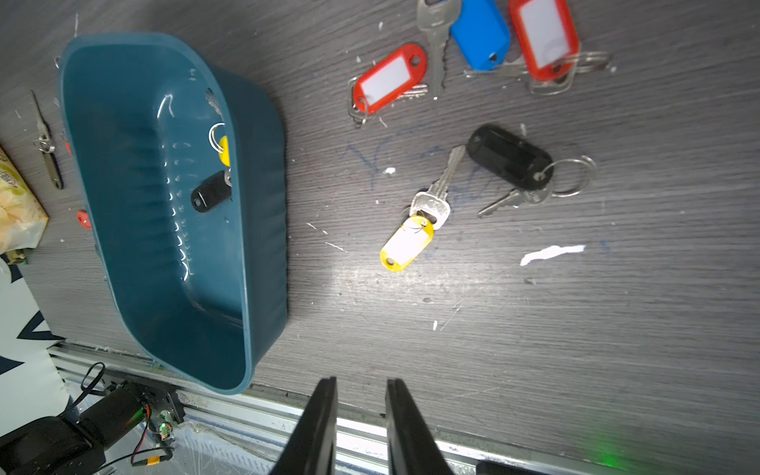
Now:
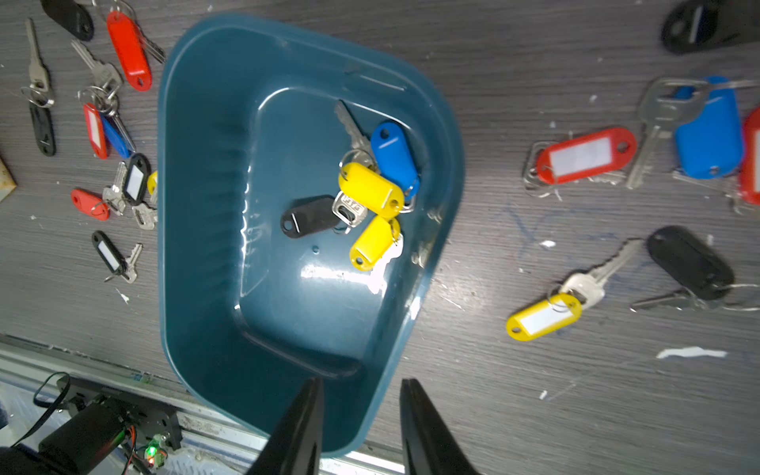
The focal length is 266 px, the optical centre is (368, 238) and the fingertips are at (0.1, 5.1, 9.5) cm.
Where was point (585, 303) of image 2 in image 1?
[436, 221]
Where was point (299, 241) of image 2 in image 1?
[209, 214]
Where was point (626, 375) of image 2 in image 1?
[500, 290]
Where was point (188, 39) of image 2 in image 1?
[62, 68]
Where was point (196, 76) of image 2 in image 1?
[87, 95]
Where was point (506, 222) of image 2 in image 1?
[352, 159]
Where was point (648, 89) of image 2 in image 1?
[418, 2]
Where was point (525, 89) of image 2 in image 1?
[329, 36]
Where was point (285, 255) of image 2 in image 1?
[204, 229]
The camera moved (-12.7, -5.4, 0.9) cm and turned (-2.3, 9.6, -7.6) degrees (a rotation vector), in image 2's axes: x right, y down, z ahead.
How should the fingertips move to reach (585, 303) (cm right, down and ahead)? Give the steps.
In image 1: (436, 221)
Lens distortion: small
With the camera's turn undone = (436, 221) rotated by (2.3, -9.6, 7.6) degrees = (393, 217)
Disparity in x = 393 - 585 = -192 px
Pixels from centre = 393 - 368 = 25 px
Depth = (focal length * move right - pixels from centre * move ahead) / disparity = (266 * (-12.7) - 25 * 0.9) / (-192) = (-3378.2 - 22.5) / (-192) = -3400.7 / (-192) = 17.7 cm
Right of the camera ~ 14.5 cm
Down from the camera ~ 4.0 cm
Offset = (right, down, depth) - fingertips = (14.5, 4.0, 17.7) - (0.1, 5.1, 9.5) = (14.4, -1.1, 8.2) cm
Between the fingers? no
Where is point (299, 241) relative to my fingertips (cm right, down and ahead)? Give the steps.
In image 1: (209, 214)
Lens distortion: small
With the camera's turn undone = (209, 214) rotated by (2.3, -9.6, 7.6) degrees = (146, 173)
Disparity in x = 146 - 299 = -153 px
Pixels from centre = 146 - 368 = -222 px
Depth = (focal length * move right - pixels from centre * move ahead) / disparity = (266 * (-12.7) - (-222) * 0.9) / (-153) = (-3378.2 - (-199.8)) / (-153) = -3178.4 / (-153) = 20.8 cm
Right of the camera = (x - centre x) * depth / focal length = (299 - 368) * 20.8 / 266 = -5.4 cm
Down from the camera = (y - centre y) * depth / focal length = (241 - 238) * 20.8 / 266 = 0.2 cm
Offset = (right, down, depth) - fingertips = (-5.4, 0.2, 20.8) - (0.1, 5.1, 9.5) = (-5.5, -4.9, 11.3) cm
Between the fingers? no
